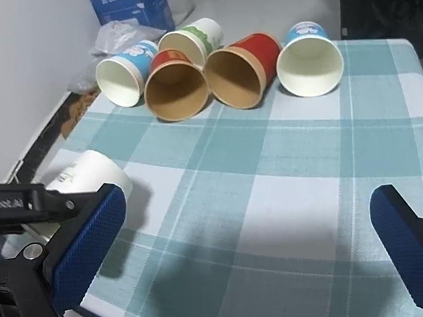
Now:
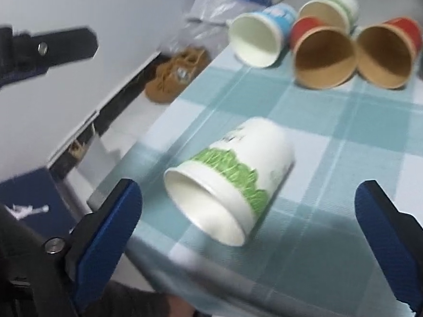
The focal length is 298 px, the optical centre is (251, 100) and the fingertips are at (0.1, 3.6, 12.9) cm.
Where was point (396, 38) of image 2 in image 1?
[241, 59]
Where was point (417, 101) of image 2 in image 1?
[274, 117]
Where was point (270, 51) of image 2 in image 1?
[135, 89]
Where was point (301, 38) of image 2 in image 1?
[149, 77]
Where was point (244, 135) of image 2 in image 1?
[75, 175]
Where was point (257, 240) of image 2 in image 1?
[125, 273]
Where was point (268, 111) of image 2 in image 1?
[131, 151]
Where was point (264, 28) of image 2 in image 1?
[124, 69]
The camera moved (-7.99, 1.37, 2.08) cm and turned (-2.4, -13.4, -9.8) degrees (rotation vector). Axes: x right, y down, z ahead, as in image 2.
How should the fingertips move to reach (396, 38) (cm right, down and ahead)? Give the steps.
Match in image 1: (241, 59)
Lens distortion: too large to triangulate
Depth by eye: about 29.6 cm
Right of the camera: about 16.1 cm
Down from the camera: about -6.9 cm
From the fingertips = (right, down, depth) - fingertips = (16.1, -6.9, 29.6) - (0.1, 3.6, 12.9) = (16.0, -10.5, 16.7) cm
Would the fingertips close on that exact spot? no
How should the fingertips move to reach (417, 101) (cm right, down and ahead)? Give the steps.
Match in image 1: (274, 117)
Lens distortion: too large to triangulate
Depth by eye: about 27.7 cm
Right of the camera: about 17.4 cm
Down from the camera: about 0.1 cm
From the fingertips = (right, down, depth) - fingertips = (17.4, 0.1, 27.7) - (0.1, 3.6, 12.9) = (17.3, -3.5, 14.8) cm
Would the fingertips close on that exact spot? no
